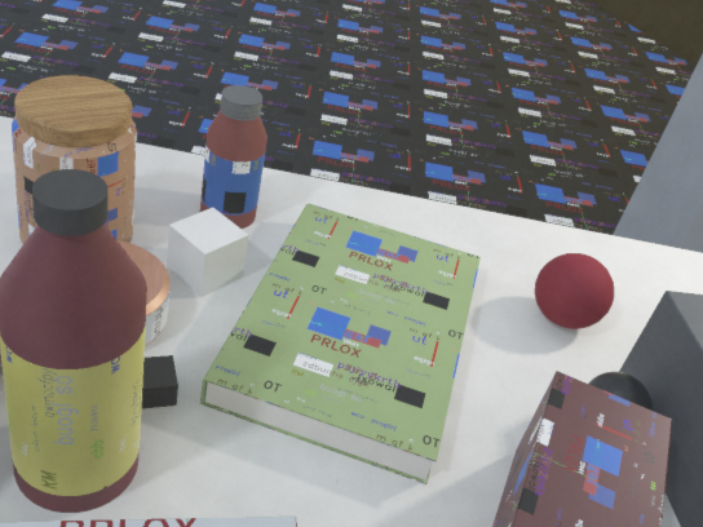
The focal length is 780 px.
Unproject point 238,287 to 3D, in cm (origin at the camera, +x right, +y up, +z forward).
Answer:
(-8.2, -1.7, 56.5)

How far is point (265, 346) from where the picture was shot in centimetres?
49.2

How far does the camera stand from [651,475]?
0.405 metres

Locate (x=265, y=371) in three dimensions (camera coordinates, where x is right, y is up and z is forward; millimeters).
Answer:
(-53, -66, 476)

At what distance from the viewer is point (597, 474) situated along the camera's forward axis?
1.306 feet

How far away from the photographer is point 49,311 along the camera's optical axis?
32.3cm

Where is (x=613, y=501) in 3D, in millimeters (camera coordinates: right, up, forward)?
(126, -115, 387)

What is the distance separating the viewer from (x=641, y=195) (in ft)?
6.896

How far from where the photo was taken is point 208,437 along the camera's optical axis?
0.457m

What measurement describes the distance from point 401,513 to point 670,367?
196 millimetres

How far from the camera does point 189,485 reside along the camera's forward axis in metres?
0.430

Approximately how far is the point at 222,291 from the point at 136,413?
0.176 meters

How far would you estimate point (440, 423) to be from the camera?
47.2 cm

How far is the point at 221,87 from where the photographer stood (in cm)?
253.0
